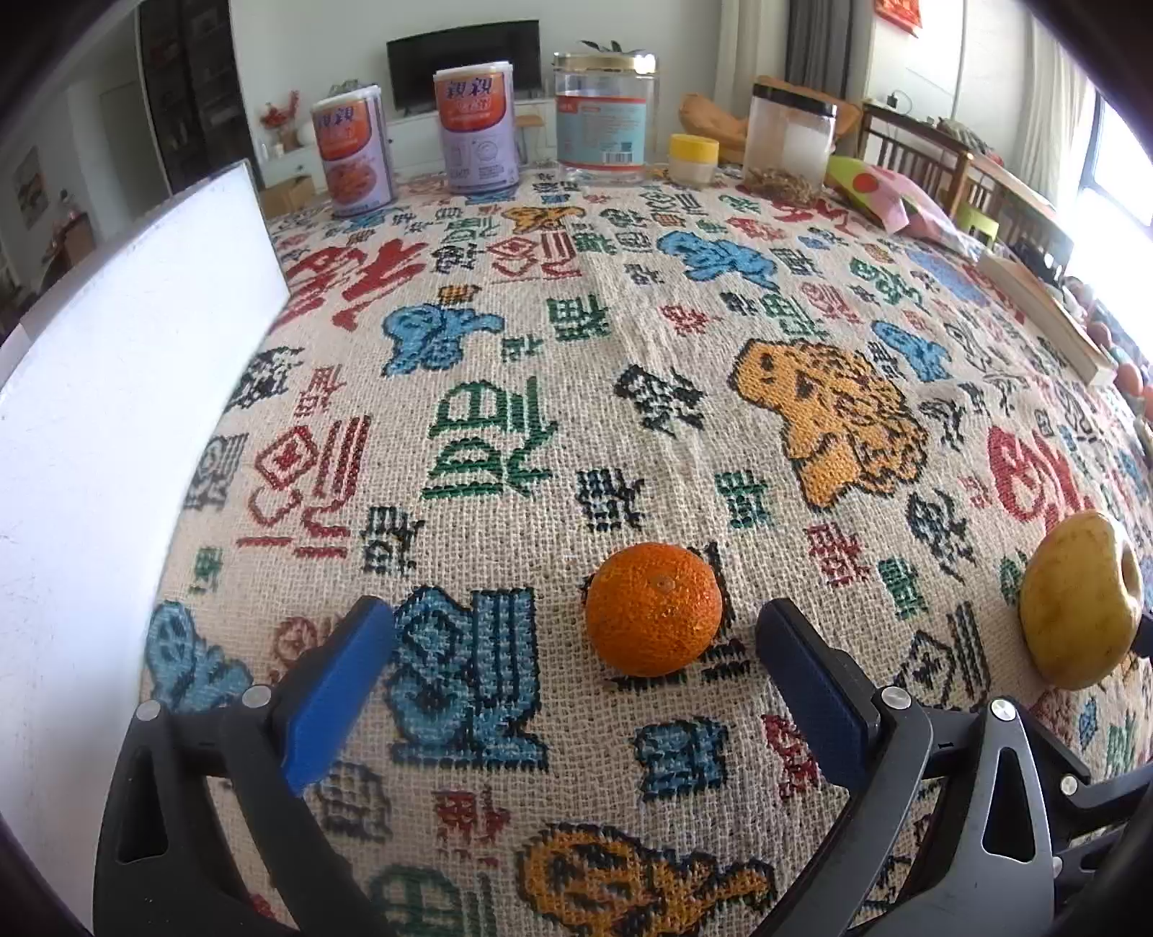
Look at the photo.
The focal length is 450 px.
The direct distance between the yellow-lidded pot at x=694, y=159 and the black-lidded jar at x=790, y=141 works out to 9.8 cm.
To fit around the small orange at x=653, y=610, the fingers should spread 3.2 cm.
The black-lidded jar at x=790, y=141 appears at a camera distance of 28.5 cm.
